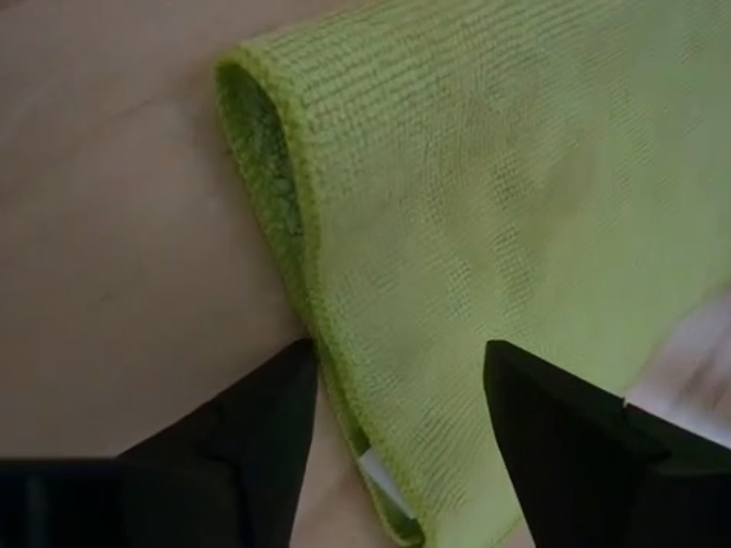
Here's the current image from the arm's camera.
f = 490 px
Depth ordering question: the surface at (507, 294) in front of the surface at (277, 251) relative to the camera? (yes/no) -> no
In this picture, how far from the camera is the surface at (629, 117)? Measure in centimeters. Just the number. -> 14.2
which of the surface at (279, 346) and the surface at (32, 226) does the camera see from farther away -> surface at (279, 346)
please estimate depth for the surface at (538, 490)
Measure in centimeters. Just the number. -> 8.1
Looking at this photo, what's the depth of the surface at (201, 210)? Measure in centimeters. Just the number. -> 7.9
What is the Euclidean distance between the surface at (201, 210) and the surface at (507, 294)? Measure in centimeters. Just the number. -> 7.9
